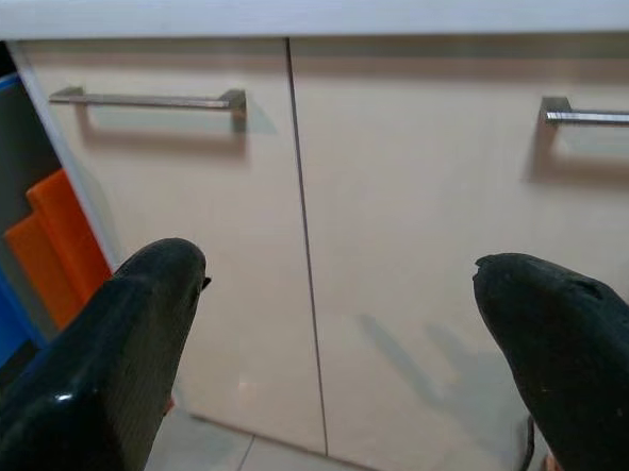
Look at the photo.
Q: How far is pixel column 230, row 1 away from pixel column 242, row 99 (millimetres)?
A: 84 mm
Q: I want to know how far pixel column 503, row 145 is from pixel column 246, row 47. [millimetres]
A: 239 mm
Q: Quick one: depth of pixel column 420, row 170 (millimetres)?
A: 407 mm
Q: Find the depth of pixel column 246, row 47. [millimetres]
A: 374 mm
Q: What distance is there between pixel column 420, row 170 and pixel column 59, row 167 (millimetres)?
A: 463 mm
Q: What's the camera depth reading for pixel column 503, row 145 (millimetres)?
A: 369 mm
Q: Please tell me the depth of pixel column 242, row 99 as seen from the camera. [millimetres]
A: 402 mm
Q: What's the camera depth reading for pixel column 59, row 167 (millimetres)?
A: 558 mm
